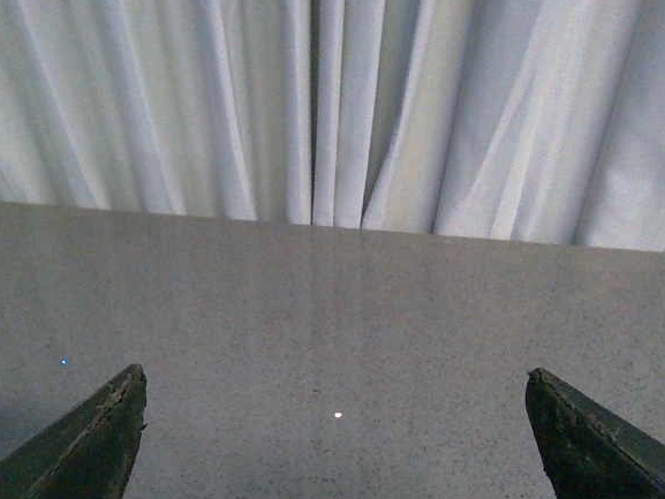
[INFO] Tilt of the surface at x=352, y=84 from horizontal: 83°
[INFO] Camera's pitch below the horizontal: 29°
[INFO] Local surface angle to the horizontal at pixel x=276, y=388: 0°
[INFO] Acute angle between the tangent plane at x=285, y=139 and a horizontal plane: 87°
